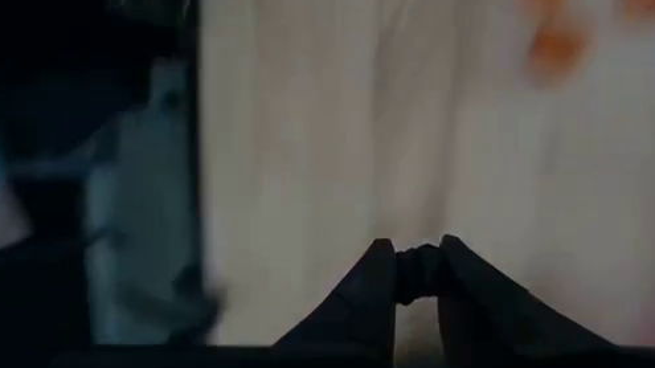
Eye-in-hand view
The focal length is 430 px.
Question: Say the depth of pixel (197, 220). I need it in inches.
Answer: ~13.9 in

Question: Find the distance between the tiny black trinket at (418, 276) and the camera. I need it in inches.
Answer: ~4.1 in

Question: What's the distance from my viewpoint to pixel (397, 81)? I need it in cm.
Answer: ~23.1 cm

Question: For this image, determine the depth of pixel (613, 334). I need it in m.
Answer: ~0.185 m

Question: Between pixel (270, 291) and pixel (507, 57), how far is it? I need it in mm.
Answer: ~220 mm

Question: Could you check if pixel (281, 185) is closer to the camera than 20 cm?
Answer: no

